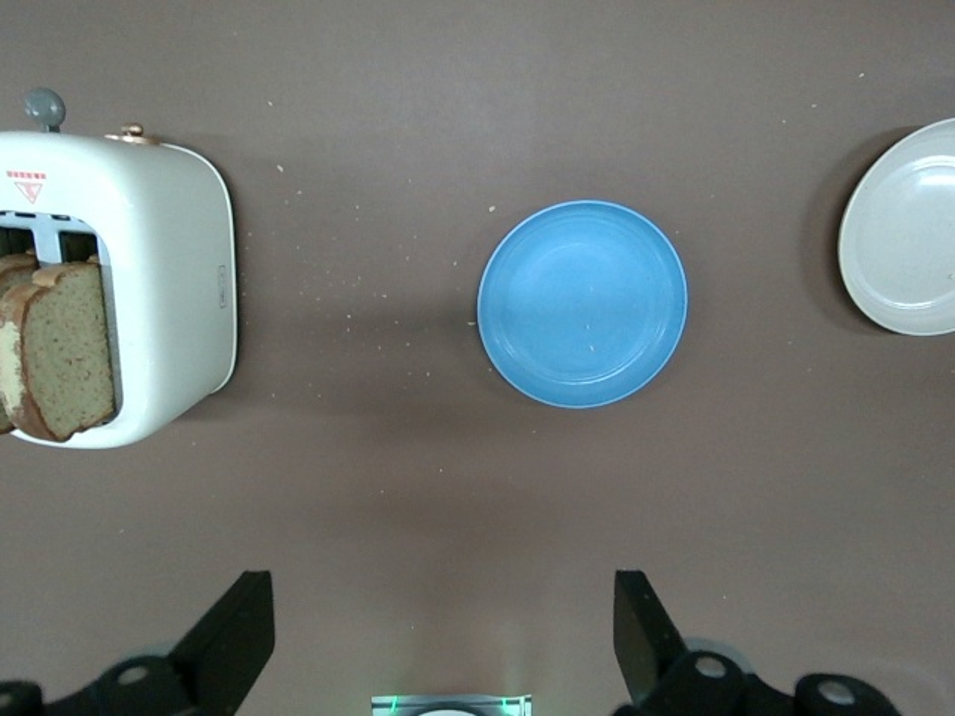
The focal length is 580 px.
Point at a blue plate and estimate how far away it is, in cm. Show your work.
Position in the image: (582, 297)
Edge pixels: (487, 351), (677, 257)
Apparent size = sqrt((677 - 487)**2 + (351 - 257)**2) = 212 px
True size ~ 19.8 cm
Distance from the camera = focal length * true size / apparent size = 580 * 19.8 / 212 = 54.2 cm
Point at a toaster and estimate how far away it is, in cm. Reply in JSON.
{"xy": [127, 197], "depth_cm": 38.2}
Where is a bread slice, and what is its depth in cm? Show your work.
Position in the image: (54, 343)
Edge pixels: (43, 269), (62, 441)
Apparent size = sqrt((62 - 43)**2 + (441 - 269)**2) = 173 px
True size ~ 10.9 cm
Distance from the camera = focal length * true size / apparent size = 580 * 10.9 / 173 = 36.5 cm
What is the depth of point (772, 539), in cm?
65.1
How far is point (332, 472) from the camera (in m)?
0.616
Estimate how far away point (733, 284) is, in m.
0.567
